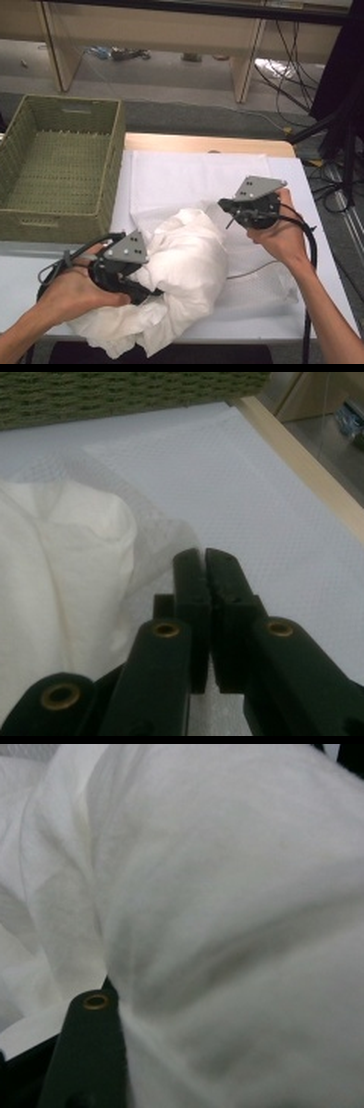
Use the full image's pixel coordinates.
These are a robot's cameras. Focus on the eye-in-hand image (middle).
depth to pixel (67, 651) (inches) ... 6.8
depth to pixel (269, 639) (inches) ... 2.7
depth to pixel (50, 448) (inches) ... 11.7
depth to pixel (240, 504) (inches) ... 13.1
depth to pixel (188, 400) (inches) ... 15.0
depth to pixel (152, 662) (inches) ... 2.4
camera range to pixel (346, 644) (inches) ... 11.2
